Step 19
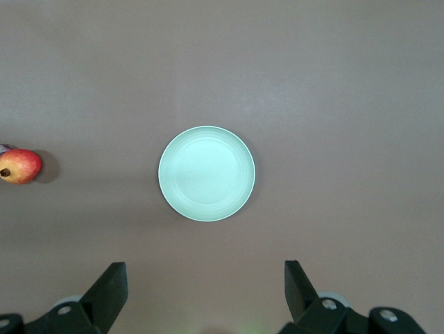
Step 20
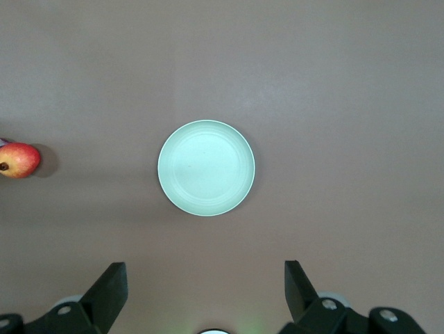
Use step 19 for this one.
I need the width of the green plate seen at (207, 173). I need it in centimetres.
around 22.9 cm
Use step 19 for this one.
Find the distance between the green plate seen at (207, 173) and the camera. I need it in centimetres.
around 64.4 cm
